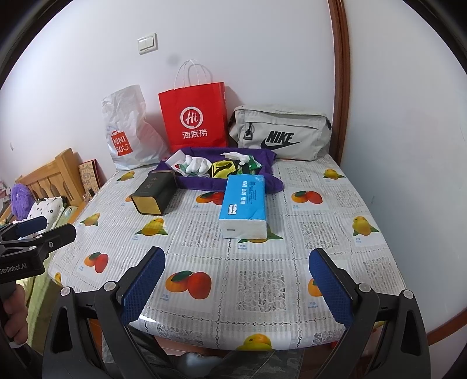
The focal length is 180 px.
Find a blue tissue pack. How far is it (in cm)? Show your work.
Pixel: (245, 201)
Opposite edges: (221, 207), (265, 205)
Apparent size = √((265 − 221)² + (207 − 205)²) = 44 px
Physical size ≈ 8.7 cm
Distance from the camera = focal length × physical size ÷ apparent size = 180 × 8.7 ÷ 44 = 35.6 cm
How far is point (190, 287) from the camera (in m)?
0.27
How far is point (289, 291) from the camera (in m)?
0.26
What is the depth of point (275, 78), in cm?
60.1
